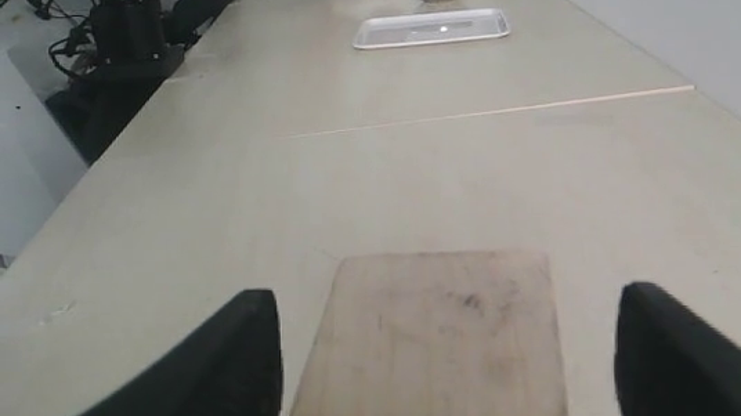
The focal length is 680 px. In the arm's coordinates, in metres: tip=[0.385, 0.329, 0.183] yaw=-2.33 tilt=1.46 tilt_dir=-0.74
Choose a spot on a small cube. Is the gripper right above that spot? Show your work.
Small cube: pixel (436, 354)
Going straight down, the gripper lands at: (449, 337)
Offset right in the picture ≈ -0.002 m
Offset up in the picture ≈ -0.003 m
Picture right, in the arm's axes = (cos(yaw), sin(yaw)) = (cos(-2.33), sin(-2.33)) = (-0.688, -0.725)
Picture up, in the arm's axes = (-sin(yaw), cos(yaw)) = (0.725, -0.688)
Move = offset right * picture right + offset up * picture up = -0.002 * (-0.688, -0.725) + (-0.003) * (0.725, -0.688) = (-0.001, 0.004) m
New position = tip + move = (0.385, 0.329) + (-0.001, 0.004) = (0.384, 0.333) m
Distance to move = sqrt((-0.001)^2 + 0.004^2) = 0.004 m
Lined up (within 0.02 m)? 0.004 < 0.02, so yes
